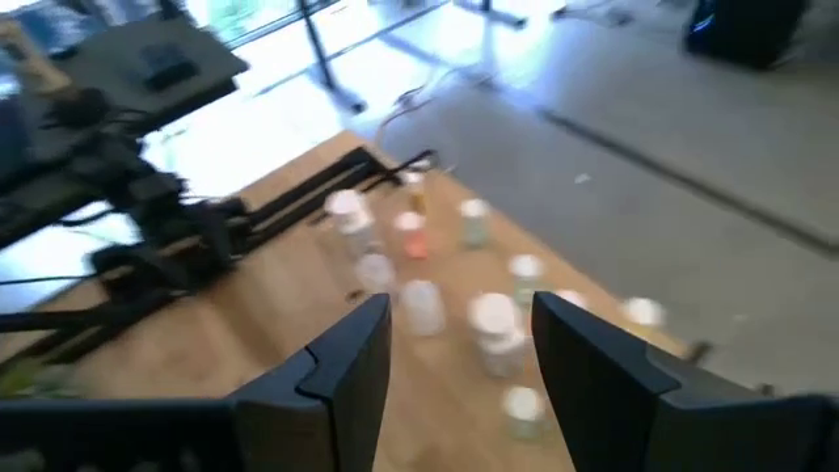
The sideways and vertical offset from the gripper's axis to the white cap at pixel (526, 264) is 0.084 metres to the right and 0.115 metres down.
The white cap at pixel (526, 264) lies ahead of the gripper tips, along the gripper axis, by 0.283 metres.
